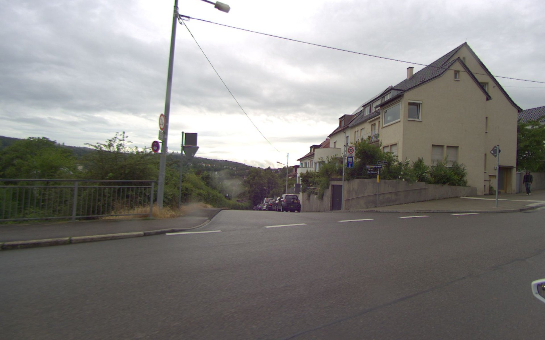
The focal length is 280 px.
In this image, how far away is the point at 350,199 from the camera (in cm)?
1874

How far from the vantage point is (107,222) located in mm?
7910

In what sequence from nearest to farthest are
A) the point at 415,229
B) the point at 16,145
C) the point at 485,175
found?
the point at 415,229 < the point at 485,175 < the point at 16,145

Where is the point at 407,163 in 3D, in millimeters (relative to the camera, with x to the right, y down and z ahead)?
(9541, -581, 20015)

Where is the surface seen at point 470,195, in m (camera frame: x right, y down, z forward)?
(12.39, 1.42, 17.70)

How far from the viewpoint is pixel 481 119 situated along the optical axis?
23.4 meters

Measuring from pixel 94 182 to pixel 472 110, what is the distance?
24.1m

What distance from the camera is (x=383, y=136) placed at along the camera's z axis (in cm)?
2252

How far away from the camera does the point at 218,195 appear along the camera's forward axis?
36572 mm

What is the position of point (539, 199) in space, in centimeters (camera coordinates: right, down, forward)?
(1418, 140, 1496)

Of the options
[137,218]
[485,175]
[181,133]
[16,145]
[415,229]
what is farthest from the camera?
[16,145]

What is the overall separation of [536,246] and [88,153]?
571 inches

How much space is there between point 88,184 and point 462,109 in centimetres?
2376

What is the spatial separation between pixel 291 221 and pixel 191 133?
6.88 metres

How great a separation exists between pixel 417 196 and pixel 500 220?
8.01 metres

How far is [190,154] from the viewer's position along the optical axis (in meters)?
13.2

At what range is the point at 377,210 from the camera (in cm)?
1278

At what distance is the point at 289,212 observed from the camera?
12.1m

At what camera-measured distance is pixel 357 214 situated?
10862 mm

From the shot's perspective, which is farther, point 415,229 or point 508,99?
point 508,99

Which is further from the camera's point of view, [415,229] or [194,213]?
[194,213]

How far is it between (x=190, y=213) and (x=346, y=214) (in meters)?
6.24

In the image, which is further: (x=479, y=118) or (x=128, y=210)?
(x=479, y=118)
